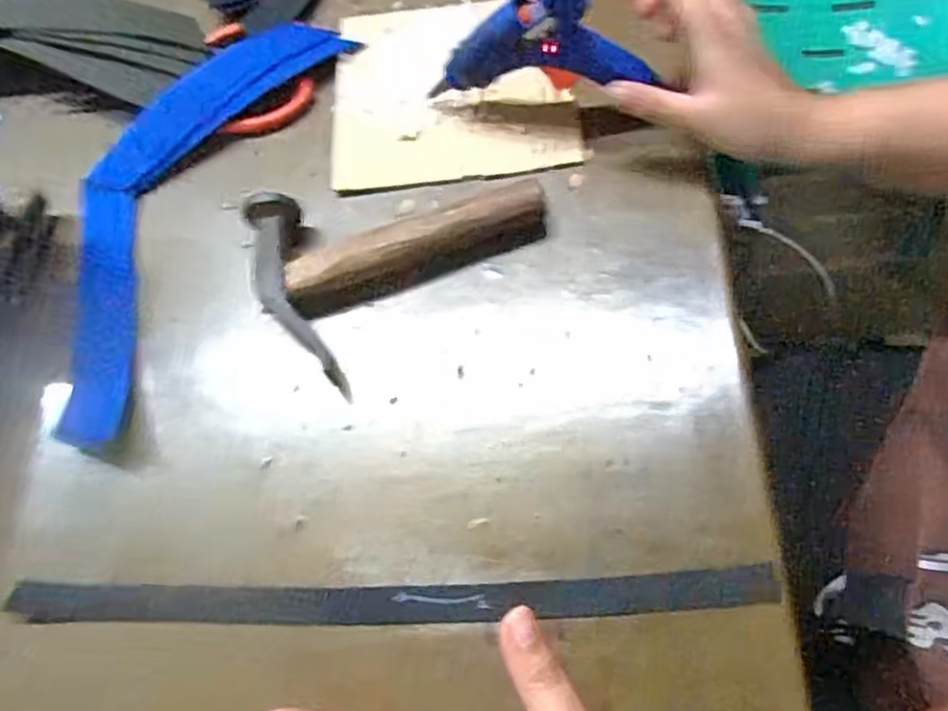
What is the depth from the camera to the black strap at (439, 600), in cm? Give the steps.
Edge pixels: (3, 610), (782, 591)
Physical size across the line of sight ≈ 36.7 cm
Size in pixels = sqrt((782 - 3)^2 + (610 - 591)^2) = 779 px
Focal length ≈ 700 px
Distance from the camera = focal length * physical size / size in pixels = 700 * 36.7 / 779 = 33.0 cm
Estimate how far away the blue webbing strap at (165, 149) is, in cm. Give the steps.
Edge pixels: (316, 26), (60, 439)
Physical size across the line of sight ≈ 30.2 cm
Size in pixels = sqrt((316 - 60)^2 + (439 - 26)^2) = 486 px
Distance from the camera = focal length * physical size / size in pixels = 700 * 30.2 / 486 = 43.5 cm
